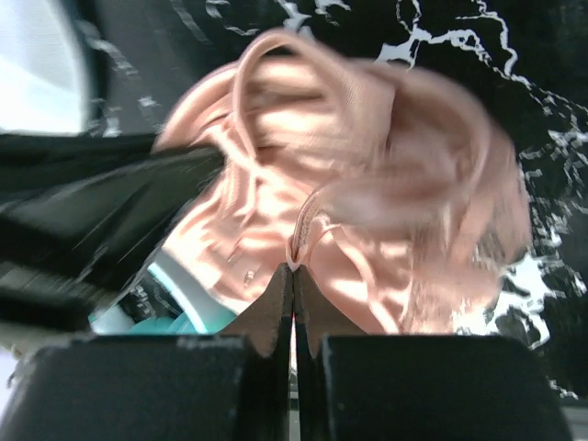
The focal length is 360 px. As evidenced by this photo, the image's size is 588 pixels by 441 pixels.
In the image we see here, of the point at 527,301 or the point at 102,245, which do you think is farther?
the point at 527,301

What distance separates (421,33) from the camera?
0.13m

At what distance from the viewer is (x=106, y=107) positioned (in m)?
0.21

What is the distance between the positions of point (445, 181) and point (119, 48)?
0.17 metres

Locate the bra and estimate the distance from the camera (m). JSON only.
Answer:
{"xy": [367, 192], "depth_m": 0.139}

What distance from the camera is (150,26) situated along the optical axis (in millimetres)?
169

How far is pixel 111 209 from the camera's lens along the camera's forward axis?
141 mm

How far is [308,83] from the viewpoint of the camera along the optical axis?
126mm

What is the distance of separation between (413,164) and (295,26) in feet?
0.24

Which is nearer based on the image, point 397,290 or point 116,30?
point 397,290

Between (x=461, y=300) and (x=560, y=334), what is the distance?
0.250 feet

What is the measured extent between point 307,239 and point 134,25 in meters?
0.13

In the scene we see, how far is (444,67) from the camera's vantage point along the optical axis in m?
0.13

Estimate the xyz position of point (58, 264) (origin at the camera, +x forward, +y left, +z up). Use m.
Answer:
(0.133, 0.089, -0.015)

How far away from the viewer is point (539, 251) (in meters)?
0.16

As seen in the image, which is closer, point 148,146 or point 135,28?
point 148,146

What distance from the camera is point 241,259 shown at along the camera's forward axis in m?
0.18

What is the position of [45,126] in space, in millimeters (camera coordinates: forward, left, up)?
(232, 164, 64)
